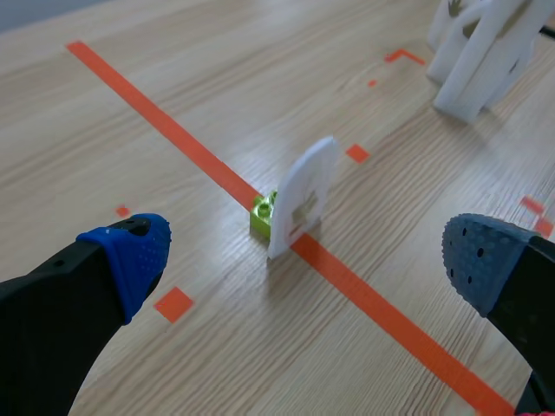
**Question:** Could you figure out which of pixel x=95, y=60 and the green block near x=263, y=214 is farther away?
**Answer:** That would be pixel x=95, y=60.

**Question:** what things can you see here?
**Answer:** green brick, white pieces, orange tape, wooden table, gripper fingers

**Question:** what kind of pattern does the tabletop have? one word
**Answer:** woodgrain

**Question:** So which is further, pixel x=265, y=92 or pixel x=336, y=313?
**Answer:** The more distant is pixel x=265, y=92.

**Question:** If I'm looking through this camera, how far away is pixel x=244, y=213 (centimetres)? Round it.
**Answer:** The camera is 28 centimeters from pixel x=244, y=213.

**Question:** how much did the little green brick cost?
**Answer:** i can't tell what it cost from a photo.

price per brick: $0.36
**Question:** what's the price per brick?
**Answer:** it's $0.36 per brick.

